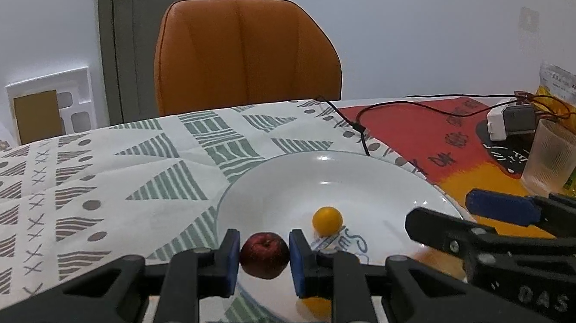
**The small yellow fruit at pixel (328,220) from the dark red fruit at pixel (263,259), distance (millimeters)? No need to be exact. Answer in JSON.**
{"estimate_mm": 136}

**open gripper how much for the small yellow fruit at pixel (328,220) (millimeters)? No need to be exact. Answer in JSON.**
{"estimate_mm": 25}

**Of the dark red fruit at pixel (263,259) and the white plate, which one is farther from the camera? Answer in JSON.**
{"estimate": "white plate"}

